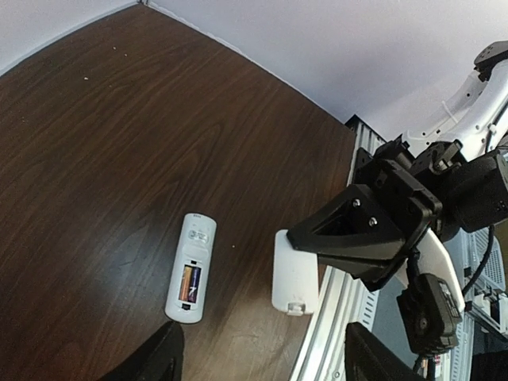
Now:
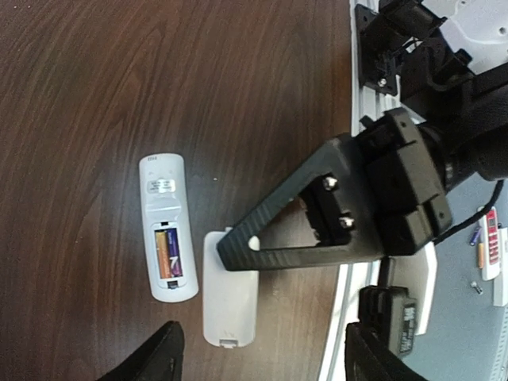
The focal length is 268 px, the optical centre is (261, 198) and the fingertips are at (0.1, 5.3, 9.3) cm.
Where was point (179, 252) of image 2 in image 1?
[198, 285]
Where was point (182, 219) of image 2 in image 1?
[207, 264]
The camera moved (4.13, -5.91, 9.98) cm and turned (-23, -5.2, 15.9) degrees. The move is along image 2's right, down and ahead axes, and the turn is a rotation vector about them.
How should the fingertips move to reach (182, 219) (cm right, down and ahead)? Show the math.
Same point in image 1: (207, 264)
Lens distortion: small
With the camera's turn undone = (207, 264) rotated by (23, 5.2, -15.9) degrees = (238, 164)
Parallax in x = 238 - 182 = 56 px
Pixels from centre = 238 - 261 = -23 px
Depth = (focal length · move right - pixels from centre · move ahead) / parallax = (268 · 4.13 - (-23) · 9.98) / 56 = (1106.84 - (-229.54)) / 56 = 1336.38 / 56 = 23.9 cm
Right of the camera ≈ -7.2 cm
Down from the camera ≈ 1.9 cm
From the fingertips = (right, down, depth) - fingertips = (-7.2, 1.9, 23.9) - (0.1, 5.3, 9.3) = (-7.3, -3.4, 14.6) cm
Between the fingers? no
